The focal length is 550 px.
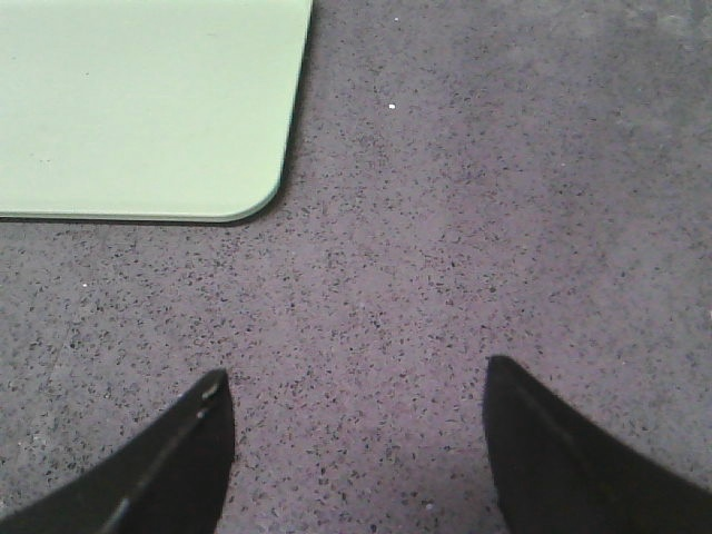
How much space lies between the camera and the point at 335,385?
0.911 feet

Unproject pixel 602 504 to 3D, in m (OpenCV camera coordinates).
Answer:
(0.029, 0.029, 0.065)

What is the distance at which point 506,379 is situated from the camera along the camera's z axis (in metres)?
0.10

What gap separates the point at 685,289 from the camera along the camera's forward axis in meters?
0.30

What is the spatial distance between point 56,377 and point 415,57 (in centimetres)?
33.1

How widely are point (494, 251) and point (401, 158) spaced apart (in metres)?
0.09

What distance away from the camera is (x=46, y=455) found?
265 mm

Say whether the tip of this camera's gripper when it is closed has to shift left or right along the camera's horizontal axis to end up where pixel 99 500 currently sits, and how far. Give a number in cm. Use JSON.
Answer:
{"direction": "left", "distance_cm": 3.5}

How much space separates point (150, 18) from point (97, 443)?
1.182 feet

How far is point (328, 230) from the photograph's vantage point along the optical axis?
0.34 metres

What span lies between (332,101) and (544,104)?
0.499ft

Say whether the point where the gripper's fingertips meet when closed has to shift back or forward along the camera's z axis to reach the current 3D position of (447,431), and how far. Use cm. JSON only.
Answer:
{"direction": "forward", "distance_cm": 14.5}

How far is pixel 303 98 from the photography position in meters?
0.41

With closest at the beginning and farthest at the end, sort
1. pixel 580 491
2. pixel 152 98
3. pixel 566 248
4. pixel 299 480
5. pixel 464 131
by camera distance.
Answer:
pixel 580 491 → pixel 299 480 → pixel 566 248 → pixel 464 131 → pixel 152 98

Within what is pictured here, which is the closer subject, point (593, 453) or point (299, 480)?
point (593, 453)

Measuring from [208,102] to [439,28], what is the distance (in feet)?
0.65

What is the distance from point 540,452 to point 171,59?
1.424 ft

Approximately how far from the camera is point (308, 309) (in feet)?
1.00

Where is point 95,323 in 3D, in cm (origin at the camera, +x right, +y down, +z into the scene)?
(-14.3, 3.8, 30.6)

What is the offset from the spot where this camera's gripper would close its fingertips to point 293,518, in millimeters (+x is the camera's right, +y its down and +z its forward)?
(-29, 85, 127)

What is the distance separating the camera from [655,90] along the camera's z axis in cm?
39.3

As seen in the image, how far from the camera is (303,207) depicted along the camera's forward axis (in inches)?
13.67

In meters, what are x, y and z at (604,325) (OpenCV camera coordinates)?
(0.132, 0.037, 0.290)

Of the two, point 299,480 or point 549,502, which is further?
point 299,480

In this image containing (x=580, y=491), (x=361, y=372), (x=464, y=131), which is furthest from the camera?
(x=464, y=131)

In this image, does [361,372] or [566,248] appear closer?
[361,372]

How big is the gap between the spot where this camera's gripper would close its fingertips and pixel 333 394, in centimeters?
16.3
